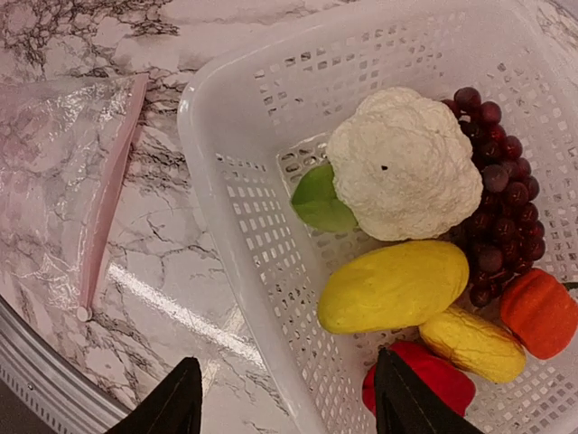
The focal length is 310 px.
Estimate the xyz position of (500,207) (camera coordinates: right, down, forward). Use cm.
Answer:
(15.9, -0.5, 18.8)

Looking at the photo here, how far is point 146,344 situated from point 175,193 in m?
0.150

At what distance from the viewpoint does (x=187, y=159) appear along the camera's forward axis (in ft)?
0.531

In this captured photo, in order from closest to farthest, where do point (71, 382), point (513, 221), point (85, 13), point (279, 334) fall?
point (279, 334)
point (513, 221)
point (71, 382)
point (85, 13)

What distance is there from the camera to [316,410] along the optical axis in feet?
0.516

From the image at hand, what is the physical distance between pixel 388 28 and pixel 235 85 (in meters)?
0.105

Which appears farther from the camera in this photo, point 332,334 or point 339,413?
point 332,334

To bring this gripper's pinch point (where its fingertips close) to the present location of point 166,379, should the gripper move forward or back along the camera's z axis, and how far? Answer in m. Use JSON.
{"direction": "back", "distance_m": 0.017}

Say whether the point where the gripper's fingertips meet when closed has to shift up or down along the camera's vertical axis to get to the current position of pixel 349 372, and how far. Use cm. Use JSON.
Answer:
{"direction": "down", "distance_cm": 7.0}

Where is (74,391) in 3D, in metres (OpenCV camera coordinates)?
(-0.245, 0.210, 0.271)

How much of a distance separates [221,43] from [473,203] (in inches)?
10.36

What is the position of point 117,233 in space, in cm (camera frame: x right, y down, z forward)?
(-15.8, 1.9, 27.3)

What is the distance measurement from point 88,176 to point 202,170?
0.199 metres

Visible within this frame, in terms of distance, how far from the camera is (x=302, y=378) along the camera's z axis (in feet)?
0.522

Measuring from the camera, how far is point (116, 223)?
0.273m

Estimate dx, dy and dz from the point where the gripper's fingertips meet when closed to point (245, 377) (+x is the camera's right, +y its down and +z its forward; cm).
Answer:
(-3.4, 9.7, 16.4)

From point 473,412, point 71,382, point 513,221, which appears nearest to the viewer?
point 513,221

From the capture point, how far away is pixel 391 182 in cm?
18.3

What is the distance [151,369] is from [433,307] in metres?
0.261

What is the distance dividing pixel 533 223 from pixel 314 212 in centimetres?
17.4

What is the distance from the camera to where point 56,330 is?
27.5 cm

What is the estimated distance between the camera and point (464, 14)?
6.61 inches

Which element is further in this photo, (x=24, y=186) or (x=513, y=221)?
(x=24, y=186)

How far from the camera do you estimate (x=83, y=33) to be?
29.1 centimetres

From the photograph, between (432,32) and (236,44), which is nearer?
(432,32)

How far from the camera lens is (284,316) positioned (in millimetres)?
173

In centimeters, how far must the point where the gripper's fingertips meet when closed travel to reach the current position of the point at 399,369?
3.7
